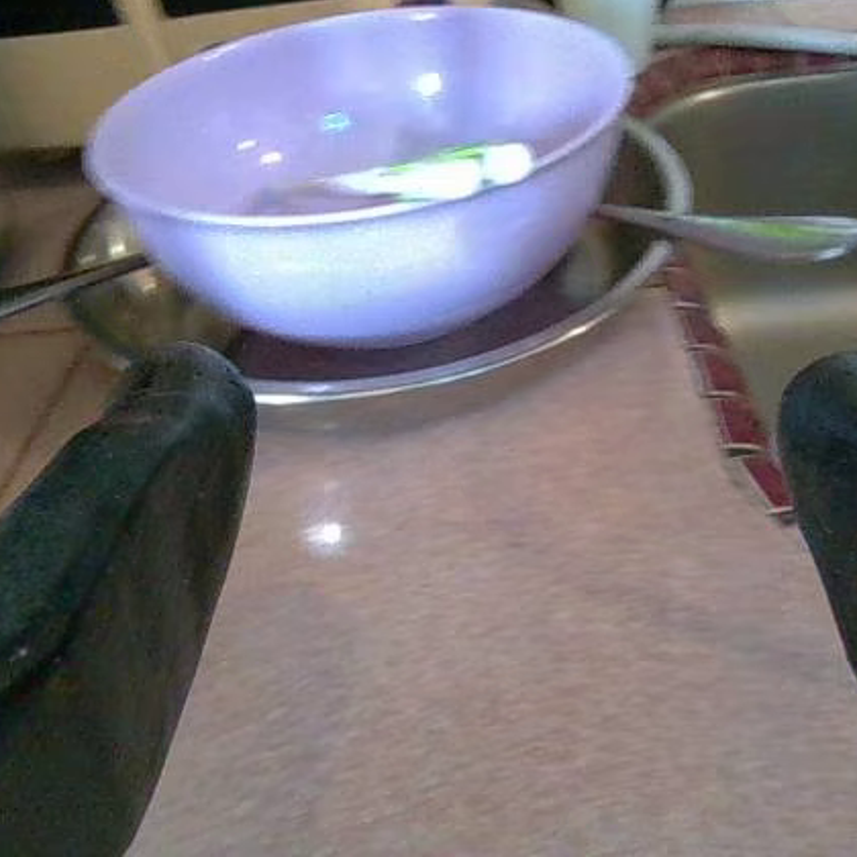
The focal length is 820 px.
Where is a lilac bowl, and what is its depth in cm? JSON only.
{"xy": [284, 107], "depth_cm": 27.2}
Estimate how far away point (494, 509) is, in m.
0.19
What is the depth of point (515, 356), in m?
0.18
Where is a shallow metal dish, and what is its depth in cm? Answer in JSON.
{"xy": [307, 386], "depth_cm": 19.1}
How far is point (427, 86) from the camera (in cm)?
27.7
